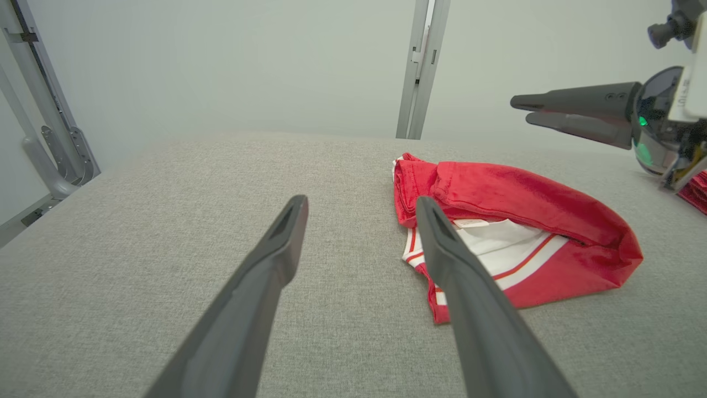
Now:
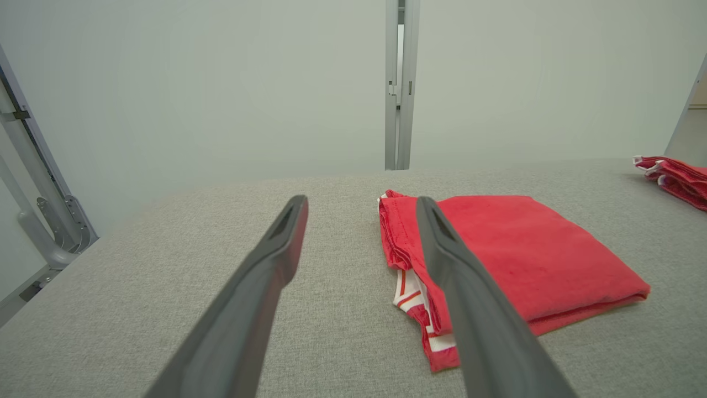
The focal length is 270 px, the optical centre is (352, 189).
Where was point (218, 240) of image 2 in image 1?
[230, 182]
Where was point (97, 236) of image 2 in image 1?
[100, 171]
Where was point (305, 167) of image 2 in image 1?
[315, 127]
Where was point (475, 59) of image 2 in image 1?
[507, 35]
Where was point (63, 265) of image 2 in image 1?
[65, 196]
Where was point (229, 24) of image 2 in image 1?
out of view
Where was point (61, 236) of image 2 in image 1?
[64, 168]
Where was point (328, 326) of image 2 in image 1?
[338, 271]
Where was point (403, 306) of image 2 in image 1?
[412, 261]
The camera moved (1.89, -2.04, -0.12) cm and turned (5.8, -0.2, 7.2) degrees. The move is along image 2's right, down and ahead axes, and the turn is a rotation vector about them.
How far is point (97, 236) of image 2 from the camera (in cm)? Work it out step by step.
In image 1: (100, 171)
Lens distortion: too large to triangulate
Depth by eye ≈ 88.1 cm
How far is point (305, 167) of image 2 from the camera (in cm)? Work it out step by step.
In image 1: (315, 127)
Lens distortion: small
Without the rotation = (315, 127) rotated by (-5.8, 0.2, -7.2) degrees = (311, 160)
Parallax in y = 160 − 167 = -7 px, too small to triangulate
Depth by eye ≈ 82.7 cm
